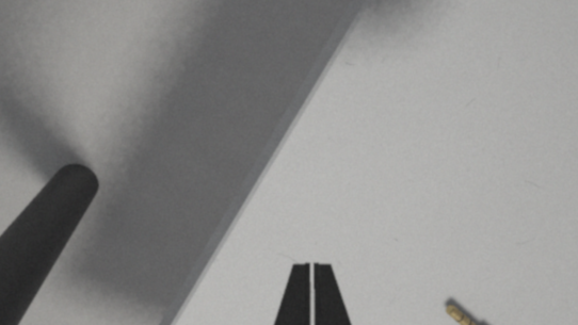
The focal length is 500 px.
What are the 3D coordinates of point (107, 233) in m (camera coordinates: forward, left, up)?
(1.110, 0.400, -0.157)

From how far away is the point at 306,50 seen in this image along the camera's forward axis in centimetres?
104.1

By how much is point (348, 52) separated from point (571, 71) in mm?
124

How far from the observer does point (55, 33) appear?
968 millimetres

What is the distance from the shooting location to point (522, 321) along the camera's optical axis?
1.043ft

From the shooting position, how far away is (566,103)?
27.3cm

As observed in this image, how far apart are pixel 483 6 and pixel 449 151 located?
2.99 inches

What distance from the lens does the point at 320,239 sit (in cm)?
27.9

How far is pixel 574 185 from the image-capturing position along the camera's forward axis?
29.1cm

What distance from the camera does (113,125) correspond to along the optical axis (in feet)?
3.402

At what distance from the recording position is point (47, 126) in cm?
102.0

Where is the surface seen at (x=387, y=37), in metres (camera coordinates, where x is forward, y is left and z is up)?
(0.248, -0.049, 0.062)

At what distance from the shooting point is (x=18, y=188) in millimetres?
1052

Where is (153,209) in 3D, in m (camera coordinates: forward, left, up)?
(1.106, 0.298, -0.103)
